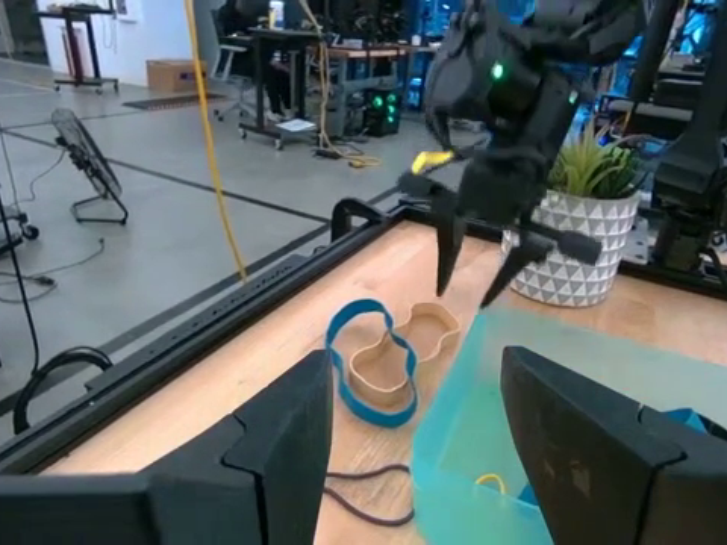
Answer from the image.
sensor-to-point x=711, y=200 distance ... 0.55m.
distance from camera to point x=365, y=31 ... 4.70m.
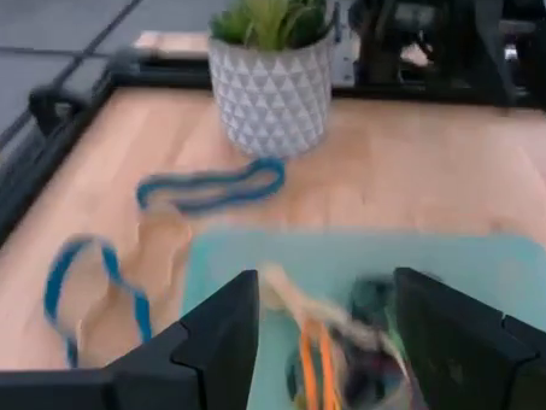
sensor-to-point x=266, y=191 distance ... 0.40m.
distance from camera to point x=66, y=347 ... 0.29m.
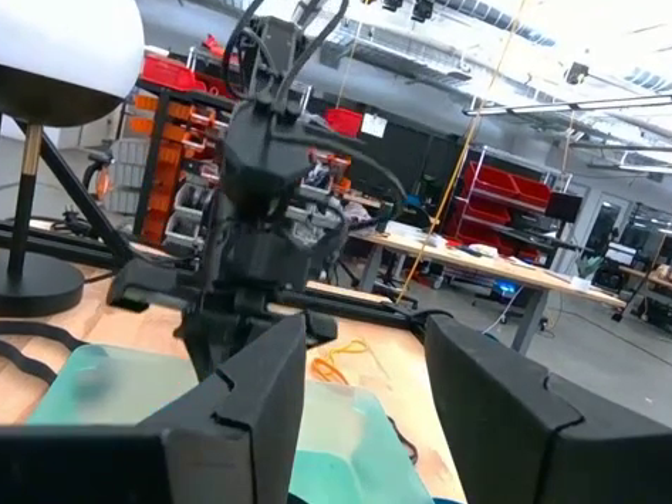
sensor-to-point x=492, y=64 distance ... 4.96m.
distance from camera to point x=174, y=200 ... 2.59m.
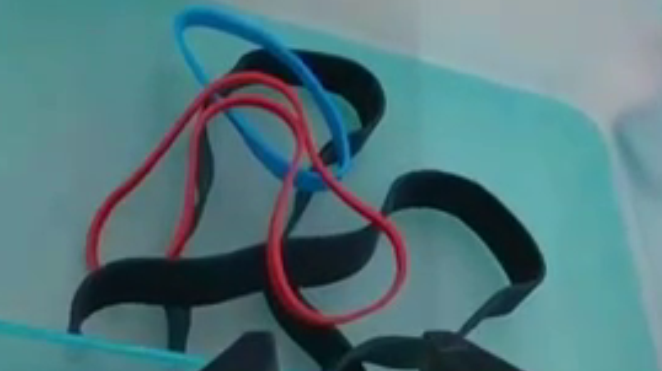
sensor-to-point x=193, y=352 distance ... 0.20m.
distance from camera to point x=631, y=57 ... 0.31m.
